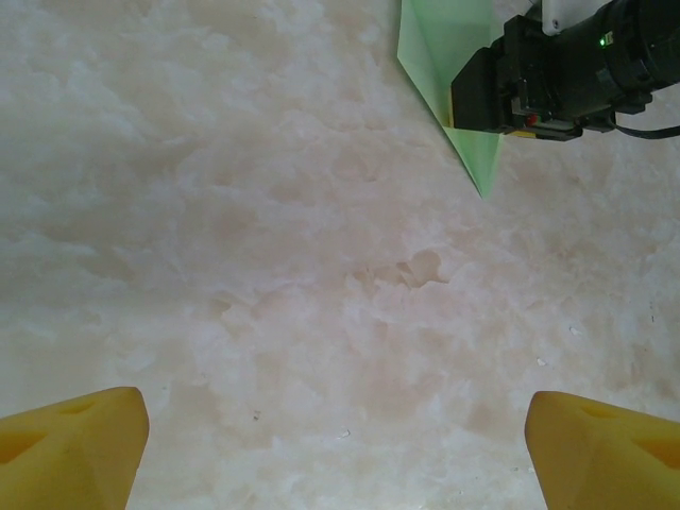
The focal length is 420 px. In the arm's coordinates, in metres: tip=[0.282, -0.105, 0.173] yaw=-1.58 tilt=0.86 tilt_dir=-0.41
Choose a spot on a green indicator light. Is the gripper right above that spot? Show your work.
Green indicator light: at (602, 40)
Going straight down, the gripper lands at: (216, 401)
Offset right in the image ≈ 0.175 m
Offset up in the image ≈ 0.199 m
Image right, in the arm's axes = (cos(yaw), sin(yaw)) = (cos(-1.58), sin(-1.58)) = (-0.009, -1.000)
Image up, in the arm's axes = (-sin(yaw), cos(yaw)) = (1.000, -0.009)
Move = offset right * image right + offset up * image up = 0.175 * (-0.009, -1.000) + 0.199 * (1.000, -0.009) = (0.197, -0.177) m
Goal = tip + move = (0.282, -0.105) + (0.197, -0.177) = (0.479, -0.282) m
Distance to move = sqrt(0.197^2 + (-0.177)^2) = 0.265 m
Lined up (within 0.02 m)? 0.265 >= 0.02, so no
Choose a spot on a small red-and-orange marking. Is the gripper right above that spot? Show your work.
Small red-and-orange marking: at (530, 119)
Going straight down, the gripper lands at: (216, 401)
Offset right in the image ≈ 0.175 m
Offset up in the image ≈ 0.181 m
Image right, in the arm's axes = (cos(yaw), sin(yaw)) = (cos(-1.58), sin(-1.58)) = (-0.009, -1.000)
Image up, in the arm's axes = (-sin(yaw), cos(yaw)) = (1.000, -0.009)
Move = offset right * image right + offset up * image up = 0.175 * (-0.009, -1.000) + 0.181 * (1.000, -0.009) = (0.179, -0.177) m
Goal = tip + move = (0.282, -0.105) + (0.179, -0.177) = (0.461, -0.282) m
Distance to move = sqrt(0.179^2 + (-0.177)^2) = 0.252 m
Lined up (within 0.02 m)? 0.252 >= 0.02, so no
